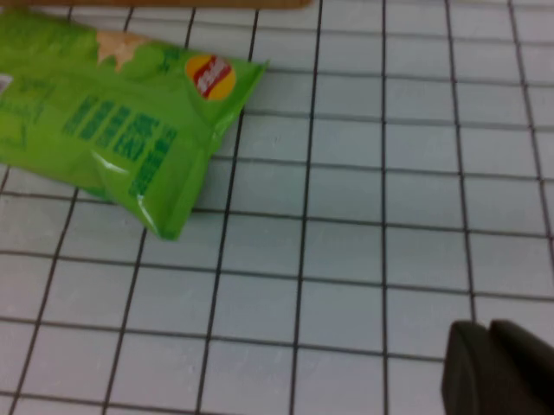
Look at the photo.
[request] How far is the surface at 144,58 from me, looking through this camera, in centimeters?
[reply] Approx. 31.0 centimeters.
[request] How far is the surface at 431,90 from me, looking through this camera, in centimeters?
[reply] Approx. 36.3 centimeters.
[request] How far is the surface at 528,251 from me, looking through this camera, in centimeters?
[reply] Approx. 30.7 centimeters.
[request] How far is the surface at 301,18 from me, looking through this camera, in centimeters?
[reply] Approx. 39.4 centimeters.
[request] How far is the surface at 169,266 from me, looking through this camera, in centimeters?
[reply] Approx. 30.7 centimeters.
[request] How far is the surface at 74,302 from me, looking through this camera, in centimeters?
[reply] Approx. 29.8 centimeters.
